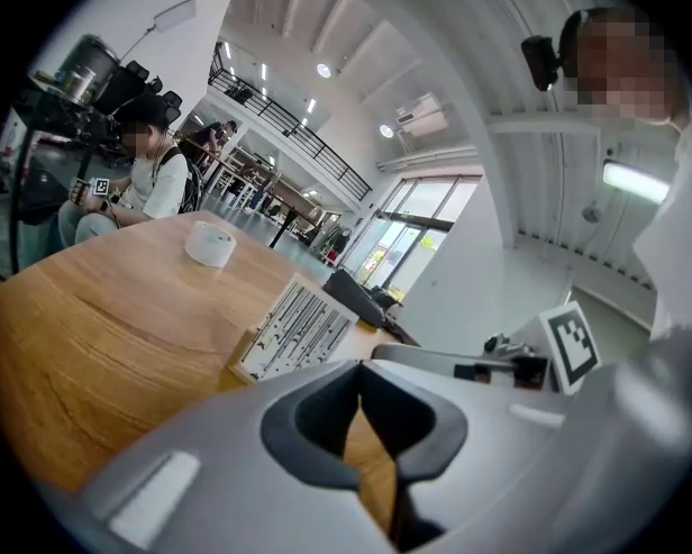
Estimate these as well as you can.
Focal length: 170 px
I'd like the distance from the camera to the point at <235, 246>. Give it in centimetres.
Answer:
About 50.6 centimetres
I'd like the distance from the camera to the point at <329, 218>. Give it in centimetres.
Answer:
About 601.8 centimetres
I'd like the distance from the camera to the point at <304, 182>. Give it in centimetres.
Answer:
About 529.0 centimetres
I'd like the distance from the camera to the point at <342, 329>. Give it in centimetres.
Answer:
About 18.8 centimetres
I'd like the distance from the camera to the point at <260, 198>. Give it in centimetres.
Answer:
About 410.5 centimetres
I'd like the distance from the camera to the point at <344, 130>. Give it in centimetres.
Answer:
About 445.5 centimetres
